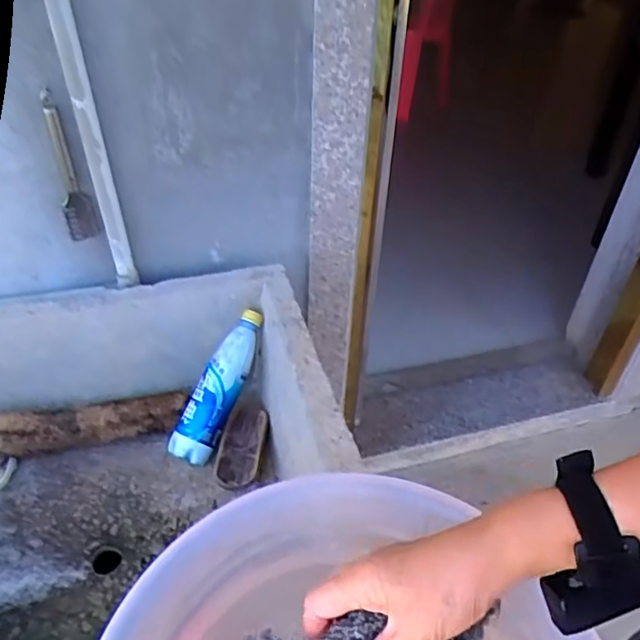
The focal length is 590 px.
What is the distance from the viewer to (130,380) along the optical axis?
0.880 meters

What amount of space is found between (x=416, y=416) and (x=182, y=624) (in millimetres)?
1117

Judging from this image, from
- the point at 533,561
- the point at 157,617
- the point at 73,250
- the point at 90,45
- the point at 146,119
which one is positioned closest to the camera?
the point at 533,561

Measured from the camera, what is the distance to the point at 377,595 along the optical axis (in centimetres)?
36.1

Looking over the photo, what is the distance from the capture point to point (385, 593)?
1.175 feet

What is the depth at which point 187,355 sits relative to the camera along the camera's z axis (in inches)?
35.02

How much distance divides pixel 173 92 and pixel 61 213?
22.2 centimetres

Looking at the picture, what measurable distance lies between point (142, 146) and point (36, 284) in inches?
10.20

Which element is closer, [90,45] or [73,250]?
[90,45]

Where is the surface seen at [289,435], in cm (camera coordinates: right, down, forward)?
(-4.0, 15.2, 77.4)

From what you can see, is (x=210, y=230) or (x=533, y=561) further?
(x=210, y=230)

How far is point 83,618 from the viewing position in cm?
70.7

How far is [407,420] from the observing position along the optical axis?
4.955 feet

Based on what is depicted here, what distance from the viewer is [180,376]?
0.901m

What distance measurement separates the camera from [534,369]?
1.679m

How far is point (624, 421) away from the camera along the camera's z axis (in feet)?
5.524

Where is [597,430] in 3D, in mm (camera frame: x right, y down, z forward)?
(768, 305, 1622)

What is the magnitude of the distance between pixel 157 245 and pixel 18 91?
26.3 cm

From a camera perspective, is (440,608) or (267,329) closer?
(440,608)

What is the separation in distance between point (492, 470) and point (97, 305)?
1.081m

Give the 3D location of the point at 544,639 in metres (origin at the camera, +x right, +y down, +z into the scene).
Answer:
(0.168, 0.239, 0.436)

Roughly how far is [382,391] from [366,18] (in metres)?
1.019

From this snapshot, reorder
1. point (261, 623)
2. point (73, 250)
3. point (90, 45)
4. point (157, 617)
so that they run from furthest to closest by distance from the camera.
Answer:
point (73, 250) > point (90, 45) > point (261, 623) > point (157, 617)
